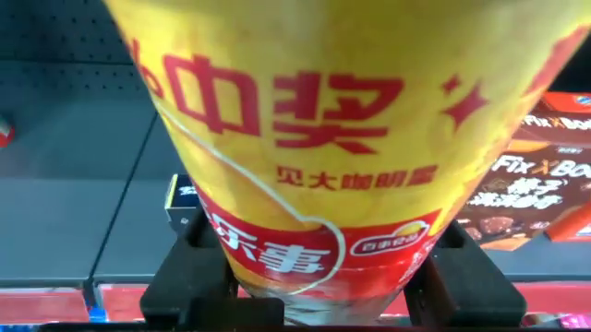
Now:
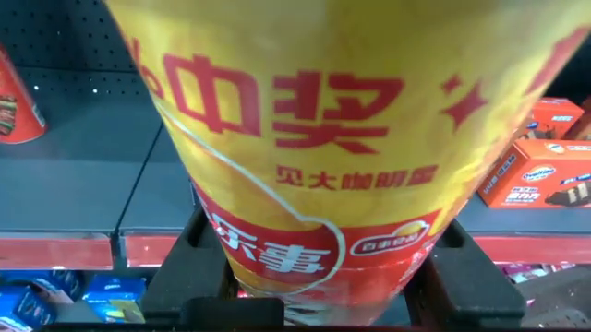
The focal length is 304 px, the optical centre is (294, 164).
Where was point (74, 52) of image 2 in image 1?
[39, 39]
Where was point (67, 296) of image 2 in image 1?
hidden
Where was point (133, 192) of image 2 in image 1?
[112, 223]
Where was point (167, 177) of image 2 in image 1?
[154, 202]
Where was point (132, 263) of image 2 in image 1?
[111, 317]
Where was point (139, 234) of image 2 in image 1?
[118, 285]
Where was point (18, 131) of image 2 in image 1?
out of view
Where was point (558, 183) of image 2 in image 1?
out of view
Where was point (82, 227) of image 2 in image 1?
[47, 275]
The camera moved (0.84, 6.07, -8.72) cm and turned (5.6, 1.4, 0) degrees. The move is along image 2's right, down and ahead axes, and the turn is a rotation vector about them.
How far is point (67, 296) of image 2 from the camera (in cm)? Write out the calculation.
In image 1: hidden, so can't triangulate
Depth ≈ 66.2 cm
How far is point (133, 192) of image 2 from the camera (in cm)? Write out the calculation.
In image 1: (112, 223)
Lens distortion: small
Without the rotation = (112, 223) rotated by (-5.6, -1.4, 0) degrees = (97, 256)
Shift in y = 256 - 192 = 64 px
Pixels from centre = 256 - 164 = 92 px
Depth = (focal length × move down - pixels from centre × move ahead) / shift = (304 × 6.07 - 92 × (-8.72)) / 64 = (1845.28 - (-802.24)) / 64 = 2647.52 / 64 = 41.4 cm
